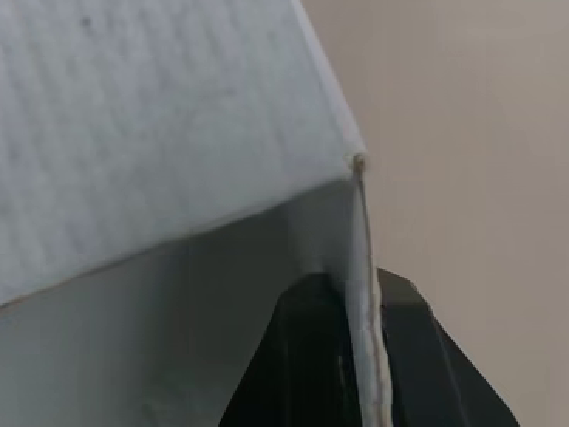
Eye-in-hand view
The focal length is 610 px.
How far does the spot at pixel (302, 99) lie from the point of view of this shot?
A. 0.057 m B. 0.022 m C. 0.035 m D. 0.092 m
A.
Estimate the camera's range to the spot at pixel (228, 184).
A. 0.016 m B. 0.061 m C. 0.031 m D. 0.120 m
B.
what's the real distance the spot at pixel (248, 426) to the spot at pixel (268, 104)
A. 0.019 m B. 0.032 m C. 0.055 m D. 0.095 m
B.
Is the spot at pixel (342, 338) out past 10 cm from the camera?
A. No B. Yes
A.
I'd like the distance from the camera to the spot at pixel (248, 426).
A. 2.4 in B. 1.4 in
A.
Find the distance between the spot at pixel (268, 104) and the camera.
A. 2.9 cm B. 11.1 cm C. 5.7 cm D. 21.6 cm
C.
